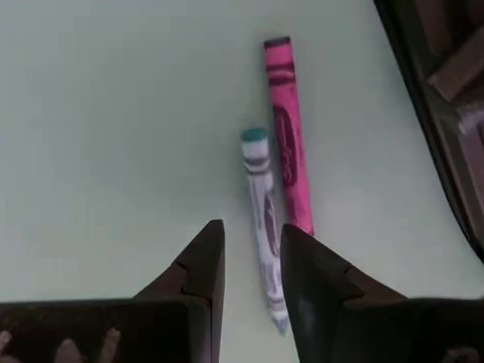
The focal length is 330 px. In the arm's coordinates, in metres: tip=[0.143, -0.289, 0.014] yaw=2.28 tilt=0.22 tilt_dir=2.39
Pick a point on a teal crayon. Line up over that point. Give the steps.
Teal crayon: at (263, 229)
Where the gripper would land: (236, 209)
Gap right in the picture ≈ 0.010 m
Gap up in the picture ≈ -0.007 m
Picture right, in the arm's axes = (cos(yaw), sin(yaw)) = (cos(2.28), sin(2.28)) = (-0.651, 0.759)
Picture up, in the arm's axes = (-sin(yaw), cos(yaw)) = (-0.759, -0.651)
Move = gap right × picture right + gap up × picture up = 0.010 × (-0.651, 0.759) + (-0.007) × (-0.759, -0.651) = (-0.001, 0.012) m
Target = tip + move = (0.143, -0.289) + (-0.001, 0.012) = (0.142, -0.277) m
Length of the move = √((-0.001)² + 0.012²) = 0.012 m
Lined up before the move (within 0.02 m)? 0.012 < 0.02, so yes
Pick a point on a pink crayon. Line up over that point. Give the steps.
Pink crayon: at (285, 131)
Where the gripper would land: (236, 209)
Gap right in the picture ≈ 0.016 m
Gap up in the picture ≈ 0.032 m
Picture right, in the arm's axes = (cos(yaw), sin(yaw)) = (cos(2.28), sin(2.28)) = (-0.651, 0.759)
Picture up, in the arm's axes = (-sin(yaw), cos(yaw)) = (-0.759, -0.651)
Move = gap right × picture right + gap up × picture up = 0.016 × (-0.651, 0.759) + 0.032 × (-0.759, -0.651) = (-0.035, -0.009) m
Target = tip + move = (0.143, -0.289) + (-0.035, -0.009) = (0.108, -0.298) m
Length of the move = √((-0.035)² + (-0.009)²) = 0.036 m
Lined up before the move (within 0.02 m)? 0.036 ≥ 0.02, so no
